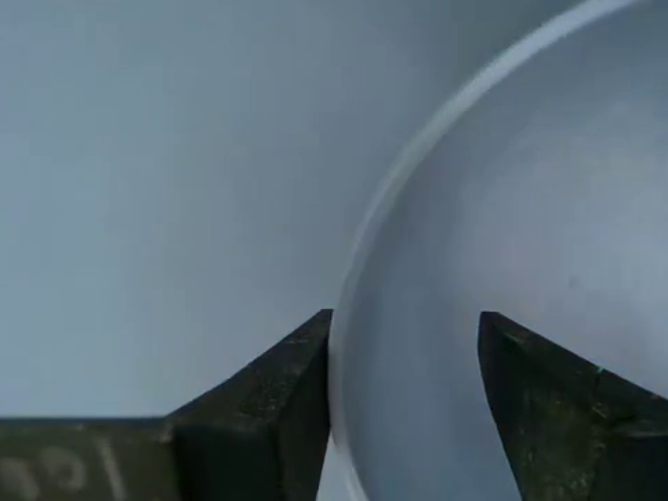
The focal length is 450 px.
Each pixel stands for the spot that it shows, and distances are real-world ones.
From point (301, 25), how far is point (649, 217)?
0.12 m

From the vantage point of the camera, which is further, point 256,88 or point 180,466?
point 256,88

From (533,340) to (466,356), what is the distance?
0.157 feet

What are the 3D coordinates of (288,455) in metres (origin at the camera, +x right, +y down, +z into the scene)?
(-0.007, 0.030, 0.067)

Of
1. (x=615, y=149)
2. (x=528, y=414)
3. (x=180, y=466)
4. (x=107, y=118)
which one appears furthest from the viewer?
(x=107, y=118)

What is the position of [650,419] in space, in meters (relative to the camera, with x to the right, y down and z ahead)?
(0.040, 0.021, 0.054)

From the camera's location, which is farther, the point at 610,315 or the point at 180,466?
the point at 610,315

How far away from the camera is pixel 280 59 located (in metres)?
0.14

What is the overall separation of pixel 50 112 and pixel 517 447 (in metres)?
0.17

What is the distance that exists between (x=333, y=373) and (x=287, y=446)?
3.1 cm

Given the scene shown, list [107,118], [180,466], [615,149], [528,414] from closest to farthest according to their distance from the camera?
[180,466], [528,414], [615,149], [107,118]

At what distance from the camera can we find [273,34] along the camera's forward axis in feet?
0.45

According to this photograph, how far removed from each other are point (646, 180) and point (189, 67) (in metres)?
0.14

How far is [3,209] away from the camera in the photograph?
16.6 cm

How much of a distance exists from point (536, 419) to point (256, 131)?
11.5 centimetres

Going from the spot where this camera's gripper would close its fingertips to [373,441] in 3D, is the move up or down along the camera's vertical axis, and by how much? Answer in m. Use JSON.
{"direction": "down", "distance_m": 0.030}

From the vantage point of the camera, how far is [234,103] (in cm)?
14.5

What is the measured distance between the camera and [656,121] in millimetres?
105

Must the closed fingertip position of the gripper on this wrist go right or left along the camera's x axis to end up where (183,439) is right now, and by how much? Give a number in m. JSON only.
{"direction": "left", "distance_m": 0.031}

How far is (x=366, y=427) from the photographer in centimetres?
11.2

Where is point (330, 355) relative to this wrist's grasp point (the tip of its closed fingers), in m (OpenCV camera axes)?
(-0.019, 0.003, -0.014)

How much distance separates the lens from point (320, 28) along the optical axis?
13.6 centimetres

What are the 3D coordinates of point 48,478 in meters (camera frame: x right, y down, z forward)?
(-0.022, 0.018, 0.036)

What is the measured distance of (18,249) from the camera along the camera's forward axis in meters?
0.17

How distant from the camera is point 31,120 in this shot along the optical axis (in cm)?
15.6

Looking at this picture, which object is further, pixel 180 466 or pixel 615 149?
pixel 615 149

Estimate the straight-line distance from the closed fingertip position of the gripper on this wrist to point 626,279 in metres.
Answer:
0.07
